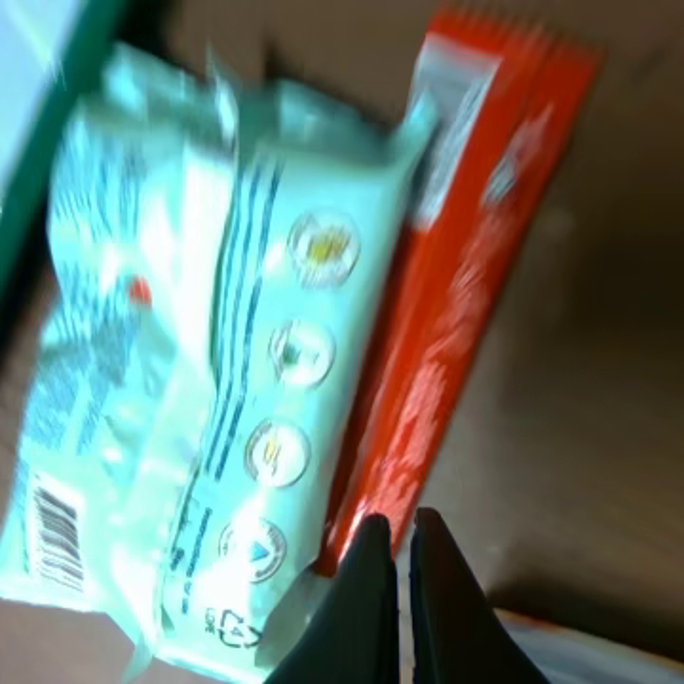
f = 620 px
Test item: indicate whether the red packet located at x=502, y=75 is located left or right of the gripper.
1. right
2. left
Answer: 1
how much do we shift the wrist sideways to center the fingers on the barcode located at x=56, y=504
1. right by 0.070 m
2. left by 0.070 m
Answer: 2
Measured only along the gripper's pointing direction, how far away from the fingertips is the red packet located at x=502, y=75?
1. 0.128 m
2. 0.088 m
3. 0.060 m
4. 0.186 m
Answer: 3
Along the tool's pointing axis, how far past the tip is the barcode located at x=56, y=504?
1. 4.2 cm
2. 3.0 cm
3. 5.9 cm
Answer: 2
